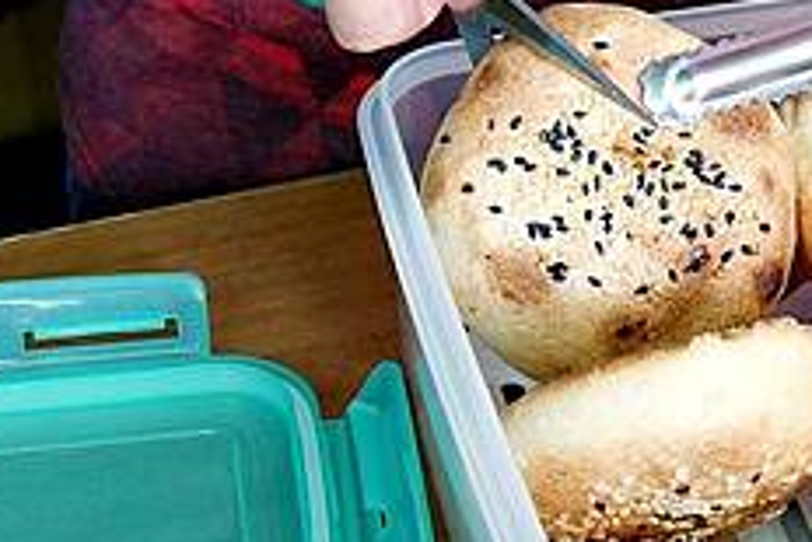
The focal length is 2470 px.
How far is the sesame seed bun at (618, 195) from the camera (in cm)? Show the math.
Edge pixels: (418, 186), (795, 186)
Actual size ~ 9.9 cm
Size in pixels = 795 - 418 = 377 px
Distance from the camera = focal length * actual size / size in pixels = 2470 * 9.9 / 377 = 64.9 cm
